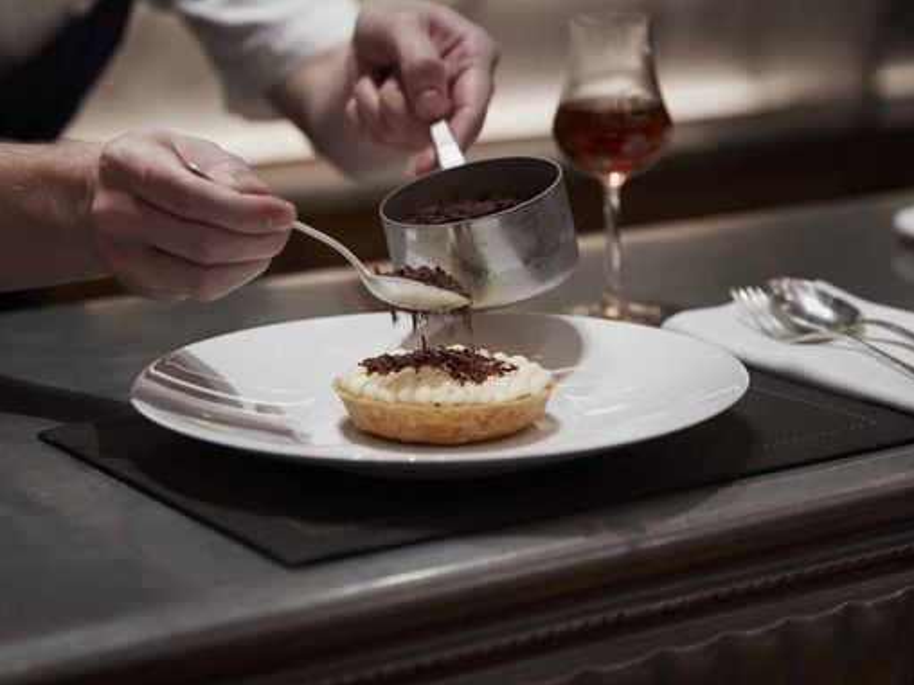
The segment joining the white plate @ <317, 427> and the dark leather placemat @ <486, 500> has a length of 12cm.
The true length of the stemmed glass, not its pixel size, is 16cm.
A ruler laid along the white plate @ <317, 427> would read about 28cm.
Of the pair the white plate @ <317, 427> and the stemmed glass, the one farther out is the stemmed glass.
A grasp on the stemmed glass requires a jaw opening of about 6cm.
